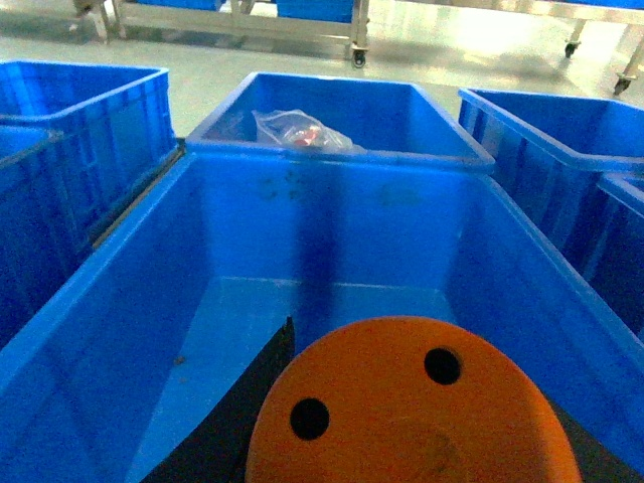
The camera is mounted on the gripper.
Check whether the distance from the camera to the orange cap @ x=413, y=407 exceeds 10 cm. It may not be in the frame, in which case answer 'unknown'.
no
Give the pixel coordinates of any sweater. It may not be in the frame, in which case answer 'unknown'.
unknown
